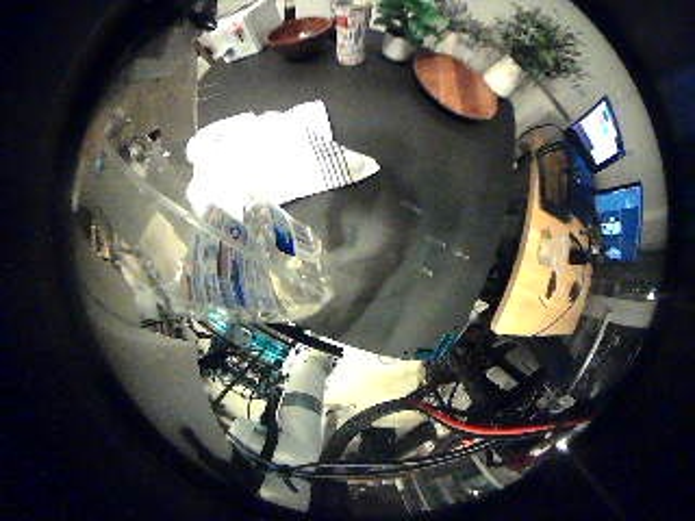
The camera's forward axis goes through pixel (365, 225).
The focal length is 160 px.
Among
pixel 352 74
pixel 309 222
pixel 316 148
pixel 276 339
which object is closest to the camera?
pixel 316 148

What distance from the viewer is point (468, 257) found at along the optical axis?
33.0cm

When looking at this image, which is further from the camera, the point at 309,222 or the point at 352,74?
the point at 352,74

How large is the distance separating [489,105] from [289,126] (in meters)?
0.518

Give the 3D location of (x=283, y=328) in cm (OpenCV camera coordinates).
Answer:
(-24.9, 31.4, 38.4)

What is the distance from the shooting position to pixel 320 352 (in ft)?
1.172

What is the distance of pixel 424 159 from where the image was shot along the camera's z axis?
33.1 cm

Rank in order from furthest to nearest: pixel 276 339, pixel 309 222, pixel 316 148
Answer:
pixel 276 339, pixel 309 222, pixel 316 148

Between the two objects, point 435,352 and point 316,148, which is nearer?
point 316,148

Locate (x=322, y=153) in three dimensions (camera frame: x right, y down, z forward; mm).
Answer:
(-83, -120, 272)

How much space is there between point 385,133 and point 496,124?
36.6cm

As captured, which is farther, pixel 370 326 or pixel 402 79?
pixel 402 79

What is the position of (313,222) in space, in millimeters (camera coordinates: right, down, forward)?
(-105, 3, 302)

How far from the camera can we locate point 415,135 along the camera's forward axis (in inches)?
13.10

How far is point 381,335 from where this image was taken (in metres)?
0.303

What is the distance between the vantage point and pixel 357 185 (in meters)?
0.314

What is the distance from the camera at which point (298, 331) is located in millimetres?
410

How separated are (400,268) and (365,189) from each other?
0.554 feet

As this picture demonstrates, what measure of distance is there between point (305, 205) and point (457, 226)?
320 mm

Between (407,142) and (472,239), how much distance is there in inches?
10.36

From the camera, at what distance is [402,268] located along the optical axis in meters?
0.315

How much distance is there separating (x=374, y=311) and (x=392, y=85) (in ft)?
1.735

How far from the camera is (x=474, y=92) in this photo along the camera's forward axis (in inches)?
12.84
